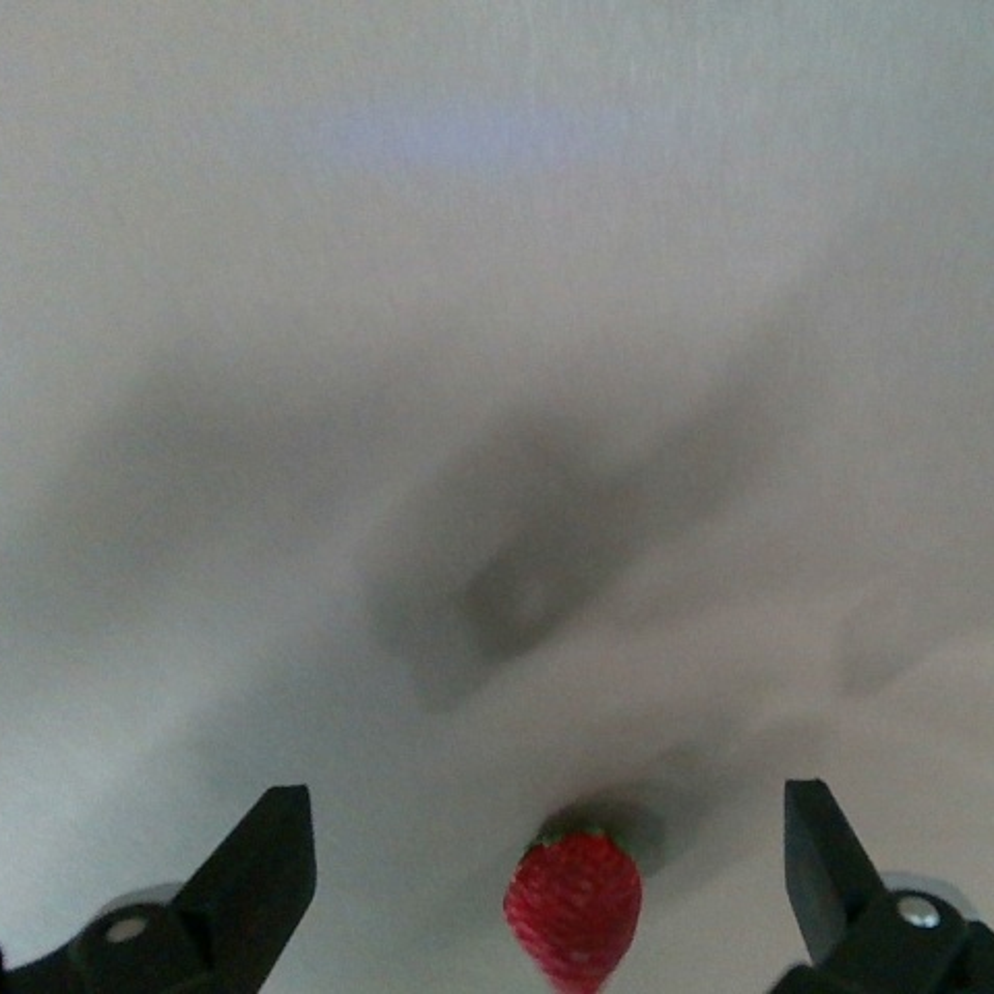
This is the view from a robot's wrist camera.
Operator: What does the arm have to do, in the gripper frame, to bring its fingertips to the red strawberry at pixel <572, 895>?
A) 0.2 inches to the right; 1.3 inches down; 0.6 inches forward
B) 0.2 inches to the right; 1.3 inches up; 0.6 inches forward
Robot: A
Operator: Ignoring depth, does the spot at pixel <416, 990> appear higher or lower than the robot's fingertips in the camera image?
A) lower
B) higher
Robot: A
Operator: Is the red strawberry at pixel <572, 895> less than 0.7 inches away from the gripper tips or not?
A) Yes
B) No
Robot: B
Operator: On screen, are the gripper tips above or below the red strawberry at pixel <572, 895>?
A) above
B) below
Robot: A
